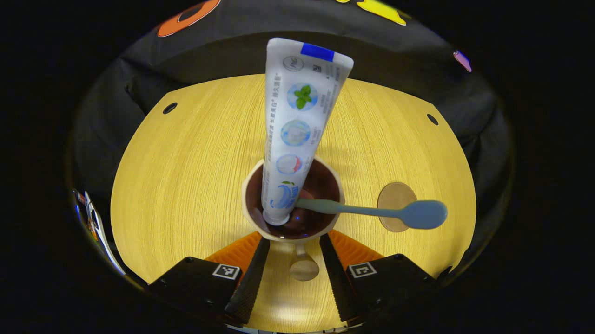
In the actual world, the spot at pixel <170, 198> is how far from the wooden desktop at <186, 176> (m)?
0.05 meters

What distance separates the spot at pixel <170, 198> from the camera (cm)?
19 centimeters

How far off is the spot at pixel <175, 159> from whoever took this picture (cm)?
22 centimeters

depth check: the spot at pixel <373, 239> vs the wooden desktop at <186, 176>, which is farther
the wooden desktop at <186, 176>

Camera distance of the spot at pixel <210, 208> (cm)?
19 centimeters

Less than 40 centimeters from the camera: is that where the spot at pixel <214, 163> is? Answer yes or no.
yes

